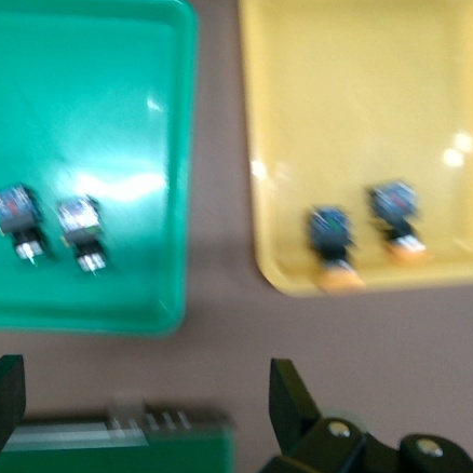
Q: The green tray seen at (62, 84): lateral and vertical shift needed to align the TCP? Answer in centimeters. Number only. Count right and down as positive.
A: (-10.7, -16.4)
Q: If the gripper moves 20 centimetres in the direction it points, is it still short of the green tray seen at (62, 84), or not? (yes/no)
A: Yes
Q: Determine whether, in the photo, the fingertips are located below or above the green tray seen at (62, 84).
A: Below
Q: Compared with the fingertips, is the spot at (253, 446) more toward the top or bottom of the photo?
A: Bottom
